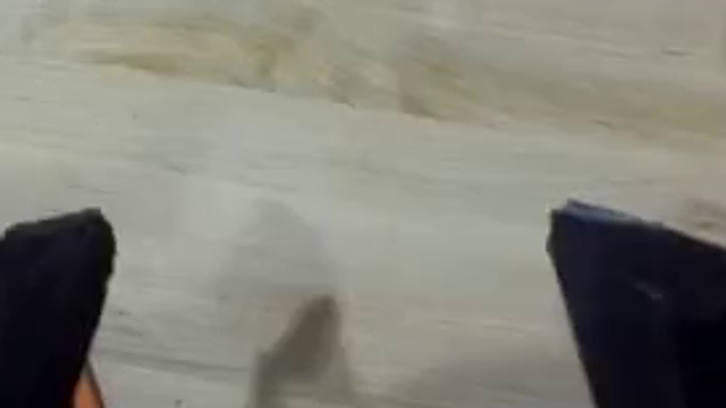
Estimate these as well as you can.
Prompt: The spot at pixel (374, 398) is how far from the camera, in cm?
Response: 43.2 centimetres

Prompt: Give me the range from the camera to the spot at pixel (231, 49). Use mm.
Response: 465 millimetres

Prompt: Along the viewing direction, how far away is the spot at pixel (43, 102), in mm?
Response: 458 millimetres

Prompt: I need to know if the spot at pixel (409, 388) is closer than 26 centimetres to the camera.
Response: no

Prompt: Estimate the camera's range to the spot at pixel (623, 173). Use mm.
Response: 454 millimetres

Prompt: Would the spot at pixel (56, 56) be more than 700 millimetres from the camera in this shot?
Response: no

